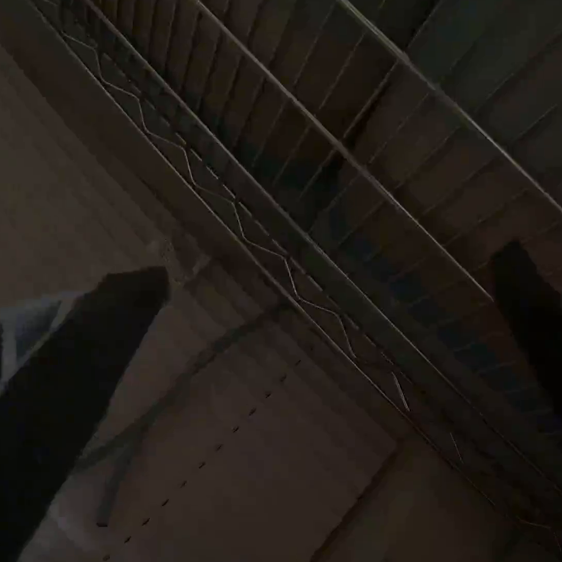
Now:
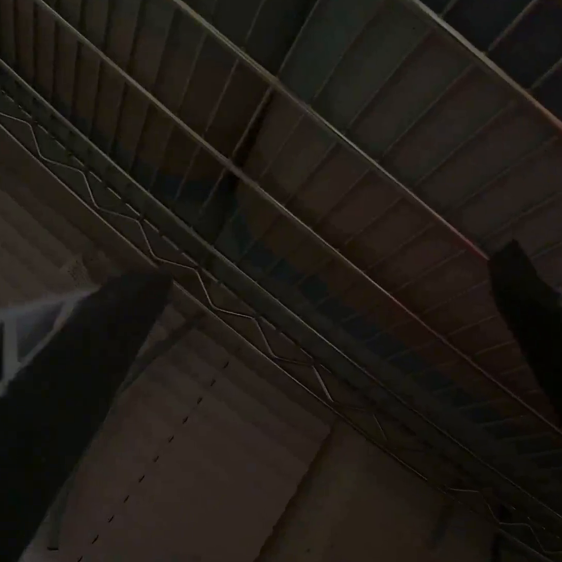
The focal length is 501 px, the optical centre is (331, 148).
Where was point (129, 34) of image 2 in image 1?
[253, 6]
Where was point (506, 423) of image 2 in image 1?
out of view
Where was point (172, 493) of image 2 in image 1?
[230, 484]
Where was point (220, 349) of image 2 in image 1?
[295, 344]
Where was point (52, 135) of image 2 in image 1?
[158, 110]
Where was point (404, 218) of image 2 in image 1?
[525, 215]
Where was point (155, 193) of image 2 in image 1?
[255, 174]
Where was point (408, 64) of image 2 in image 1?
[557, 40]
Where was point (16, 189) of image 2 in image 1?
[115, 162]
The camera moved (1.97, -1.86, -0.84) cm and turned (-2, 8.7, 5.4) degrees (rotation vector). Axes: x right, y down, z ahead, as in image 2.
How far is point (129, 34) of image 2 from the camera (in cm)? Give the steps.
Match in image 1: (253, 6)
Lens distortion: small
With the camera's turn undone = (253, 6) rotated by (2, -8.7, -5.4) degrees = (157, -7)
Parallax in y = -7 - 34 = -41 px
Pixels from centre = -7 - 148 = -155 px
Depth = (focal length · move down - pixels from centre · move ahead) / parallax = (501 · (-1.86) - (-155) · (-0.84)) / (-41) = (-931.86 - 130.2) / (-41) = -1062.06 / (-41) = 25.9 cm
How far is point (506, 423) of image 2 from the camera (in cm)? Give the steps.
Match in image 1: out of view, so can't triangulate
Depth ≈ 31.0 cm
